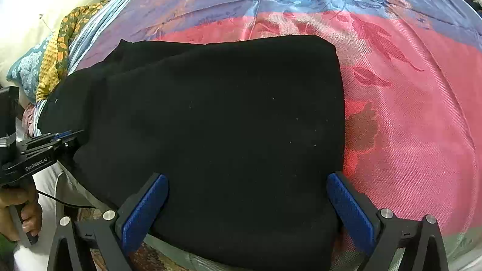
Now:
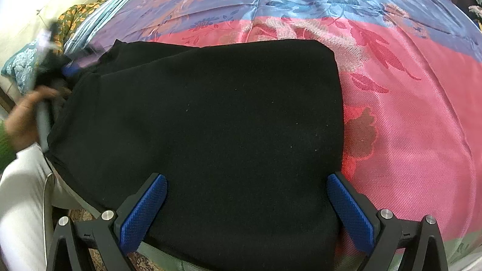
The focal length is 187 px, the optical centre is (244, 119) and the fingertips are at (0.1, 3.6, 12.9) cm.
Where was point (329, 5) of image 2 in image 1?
out of view
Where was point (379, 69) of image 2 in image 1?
[382, 62]
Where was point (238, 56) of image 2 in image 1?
[241, 54]
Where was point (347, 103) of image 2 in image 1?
[349, 97]
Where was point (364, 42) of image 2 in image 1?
[366, 36]
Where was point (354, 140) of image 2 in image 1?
[356, 134]
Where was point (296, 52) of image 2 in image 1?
[298, 49]
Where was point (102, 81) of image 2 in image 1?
[109, 81]
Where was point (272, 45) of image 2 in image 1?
[275, 41]
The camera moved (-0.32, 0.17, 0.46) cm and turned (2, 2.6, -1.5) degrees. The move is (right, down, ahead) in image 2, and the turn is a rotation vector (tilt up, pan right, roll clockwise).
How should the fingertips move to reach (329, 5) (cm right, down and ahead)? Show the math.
Match in image 1: out of view, so can't triangulate
Estimated depth ~ 21.7 cm
Right of the camera ~ 12.5 cm
Down from the camera ~ -16.9 cm
Offset = (right, down, depth) - fingertips = (12.5, -16.9, 21.7) - (0.1, 3.6, 12.9) = (12.4, -20.5, 8.8) cm
Between the fingers? no
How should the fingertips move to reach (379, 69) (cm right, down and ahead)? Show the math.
Match in image 1: (382, 62)
Lens distortion: too large to triangulate
Estimated depth ~ 13.9 cm
Right of the camera ~ 12.8 cm
Down from the camera ~ -4.8 cm
Offset = (right, down, depth) - fingertips = (12.8, -4.8, 13.9) - (0.1, 3.6, 12.9) = (12.7, -8.4, 1.0) cm
Between the fingers? no
